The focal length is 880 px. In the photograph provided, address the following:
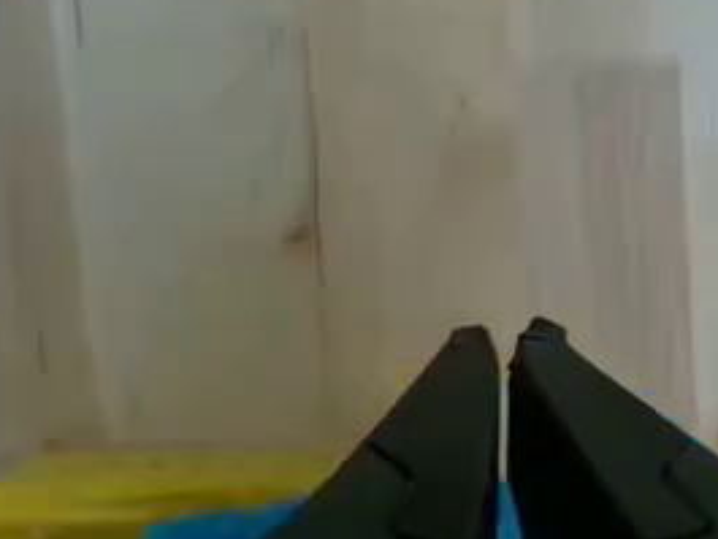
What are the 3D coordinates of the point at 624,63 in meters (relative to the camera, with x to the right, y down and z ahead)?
(0.062, -0.048, 0.199)

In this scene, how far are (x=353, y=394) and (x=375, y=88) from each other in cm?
6.5

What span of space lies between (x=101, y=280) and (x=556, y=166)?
10.0cm

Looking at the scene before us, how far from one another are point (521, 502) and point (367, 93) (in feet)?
0.361

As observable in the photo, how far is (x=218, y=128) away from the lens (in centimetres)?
17.4

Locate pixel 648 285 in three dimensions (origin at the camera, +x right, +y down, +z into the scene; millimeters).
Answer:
(71, 4, 209)

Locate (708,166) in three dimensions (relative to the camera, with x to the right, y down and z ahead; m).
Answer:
(0.086, -0.025, 0.210)

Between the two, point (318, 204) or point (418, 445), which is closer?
point (418, 445)

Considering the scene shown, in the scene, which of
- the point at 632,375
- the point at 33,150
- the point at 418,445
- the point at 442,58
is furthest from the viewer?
the point at 632,375

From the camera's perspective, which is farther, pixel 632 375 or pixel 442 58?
pixel 632 375

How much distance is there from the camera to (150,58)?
6.65 inches

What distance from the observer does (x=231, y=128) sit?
0.175 m

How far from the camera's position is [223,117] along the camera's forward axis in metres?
0.175

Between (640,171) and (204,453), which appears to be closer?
(204,453)

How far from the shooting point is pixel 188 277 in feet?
0.581

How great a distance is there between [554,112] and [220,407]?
97 millimetres

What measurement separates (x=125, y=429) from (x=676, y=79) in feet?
0.477

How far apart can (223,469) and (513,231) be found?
0.080 m

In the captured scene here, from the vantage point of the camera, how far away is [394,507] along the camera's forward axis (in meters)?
0.064

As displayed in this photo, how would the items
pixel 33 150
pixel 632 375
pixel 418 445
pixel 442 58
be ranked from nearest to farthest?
pixel 418 445
pixel 33 150
pixel 442 58
pixel 632 375

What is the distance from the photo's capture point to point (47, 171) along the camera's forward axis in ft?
0.547

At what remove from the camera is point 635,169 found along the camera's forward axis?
8.02 inches

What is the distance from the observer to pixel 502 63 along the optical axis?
190 millimetres
